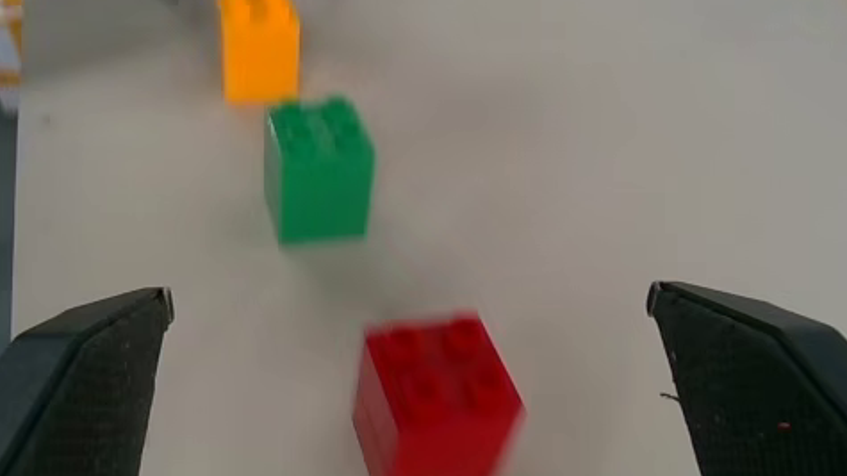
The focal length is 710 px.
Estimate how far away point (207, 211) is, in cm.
25.2
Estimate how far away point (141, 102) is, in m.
0.29
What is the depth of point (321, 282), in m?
0.23
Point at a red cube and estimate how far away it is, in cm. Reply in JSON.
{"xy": [435, 409], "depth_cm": 15.3}
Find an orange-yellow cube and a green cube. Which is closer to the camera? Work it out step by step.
Orange-yellow cube: pixel (257, 38), depth: about 28.3 cm
Green cube: pixel (320, 170), depth: about 22.3 cm
Compare the depths: 22.3 < 28.3
Closer: green cube
